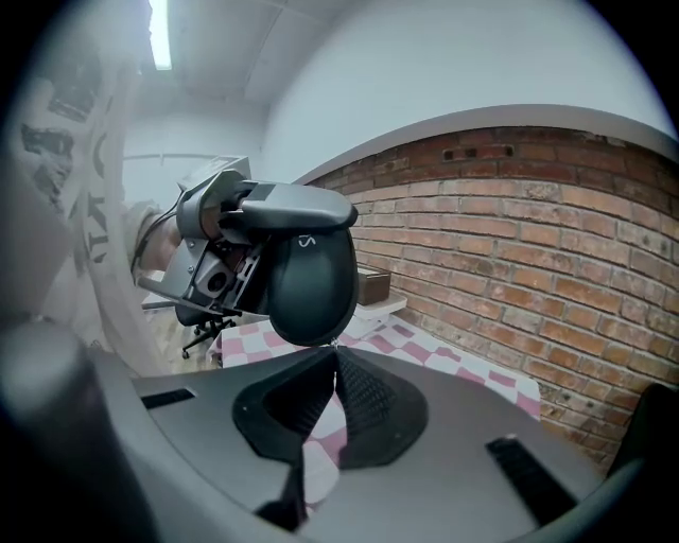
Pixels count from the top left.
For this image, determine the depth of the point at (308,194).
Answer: 10.4 cm
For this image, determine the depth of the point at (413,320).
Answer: 56.8 cm
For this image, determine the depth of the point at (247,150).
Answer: 180.7 cm
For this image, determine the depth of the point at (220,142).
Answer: 155.5 cm
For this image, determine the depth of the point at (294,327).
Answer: 10.2 cm
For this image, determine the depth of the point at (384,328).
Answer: 55.0 cm
